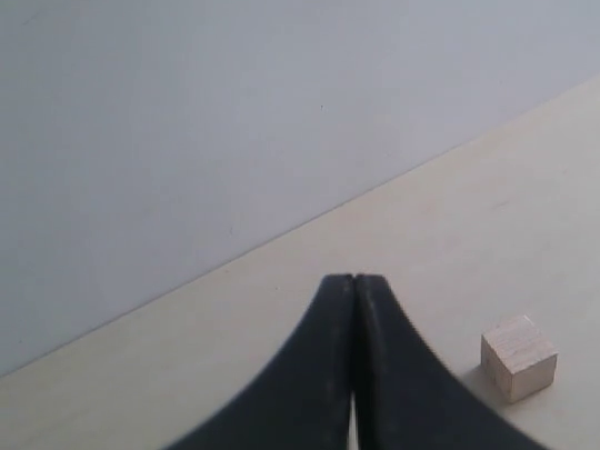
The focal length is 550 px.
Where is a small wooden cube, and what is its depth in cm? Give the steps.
Location: (519, 358)
Endpoints: (488, 375), (547, 341)
Size in the image = sqrt((547 - 488)**2 + (375 - 341)**2) = 68 px
Physical size ~ 6.7 cm
Distance = focal length * physical size / size in the image = 550 * 6.7 / 68 = 54.2 cm
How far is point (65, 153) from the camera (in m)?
0.535
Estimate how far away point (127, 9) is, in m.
0.503
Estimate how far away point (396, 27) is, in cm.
68.0
